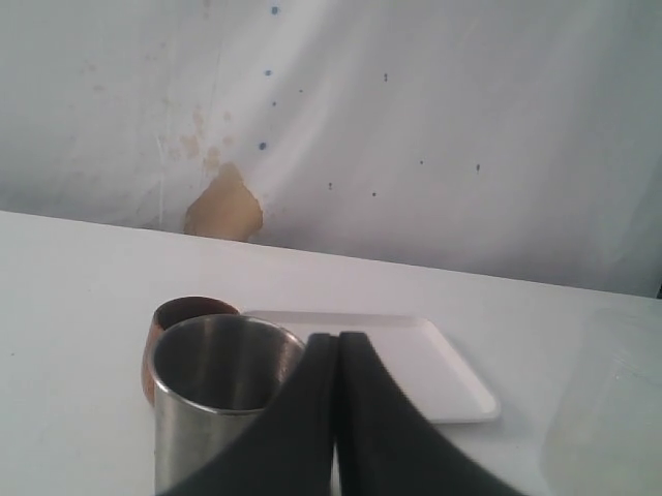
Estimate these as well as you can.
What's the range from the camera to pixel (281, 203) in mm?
Depth: 799 mm.
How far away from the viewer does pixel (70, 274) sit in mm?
Maybe 592 mm.
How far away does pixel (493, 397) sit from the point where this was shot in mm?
Estimated at 493 mm.
